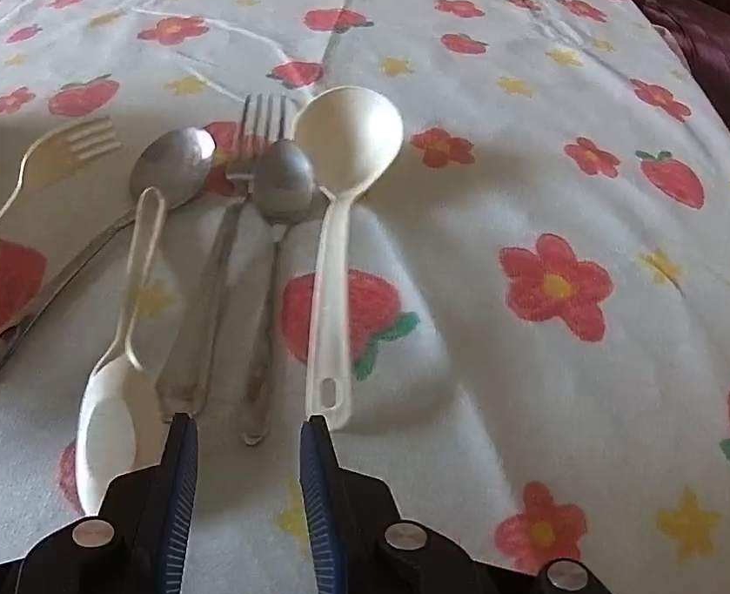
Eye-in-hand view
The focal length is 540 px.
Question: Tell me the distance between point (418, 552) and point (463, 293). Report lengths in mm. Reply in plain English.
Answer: In the real scene, point (418, 552) and point (463, 293) are separated by 151 mm, point to point.

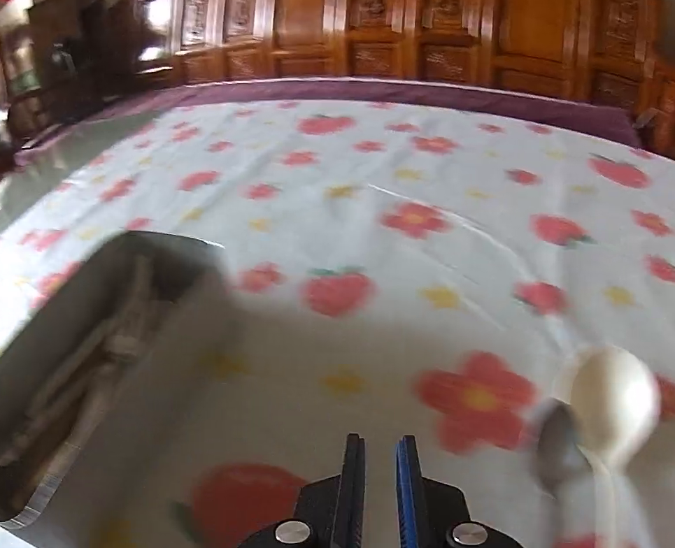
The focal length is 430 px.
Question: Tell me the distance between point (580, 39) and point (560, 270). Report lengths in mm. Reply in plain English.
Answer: In the real scene, point (580, 39) and point (560, 270) are separated by 1013 mm, point to point.

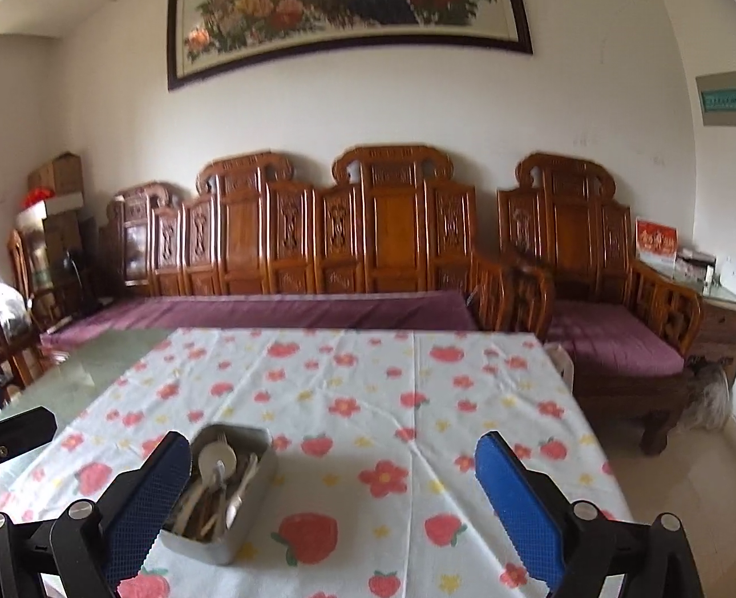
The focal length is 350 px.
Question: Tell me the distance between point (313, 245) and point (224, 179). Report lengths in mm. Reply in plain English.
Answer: In the real scene, point (313, 245) and point (224, 179) are separated by 568 mm, point to point.

